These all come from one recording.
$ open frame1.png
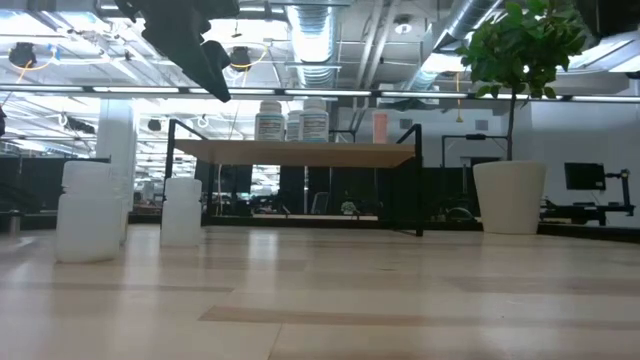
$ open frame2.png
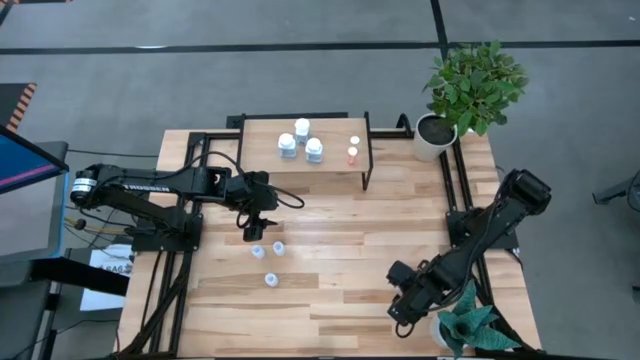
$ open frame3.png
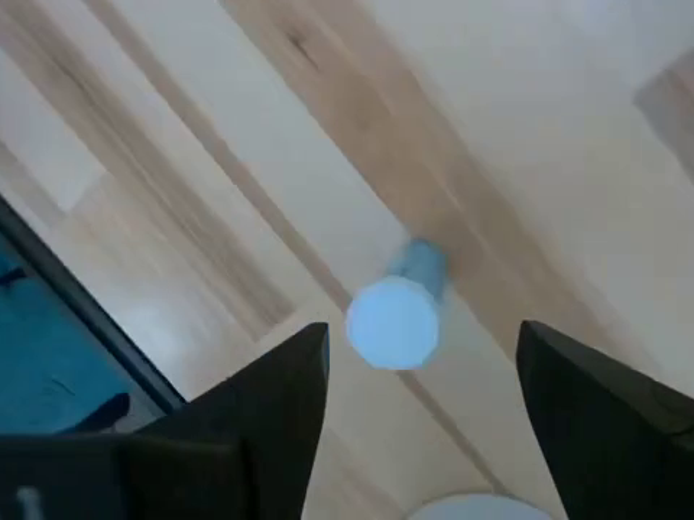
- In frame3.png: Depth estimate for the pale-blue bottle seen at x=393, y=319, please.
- 13.3 cm
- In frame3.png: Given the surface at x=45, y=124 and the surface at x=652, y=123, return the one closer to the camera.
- the surface at x=652, y=123
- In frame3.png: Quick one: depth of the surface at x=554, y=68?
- 15.7 cm
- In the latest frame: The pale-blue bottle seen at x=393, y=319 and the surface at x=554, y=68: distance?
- 10.4 cm
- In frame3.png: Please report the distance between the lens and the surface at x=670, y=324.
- 16.9 cm
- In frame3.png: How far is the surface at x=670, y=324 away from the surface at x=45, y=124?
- 28.0 cm
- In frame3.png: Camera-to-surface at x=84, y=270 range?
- 24.0 cm
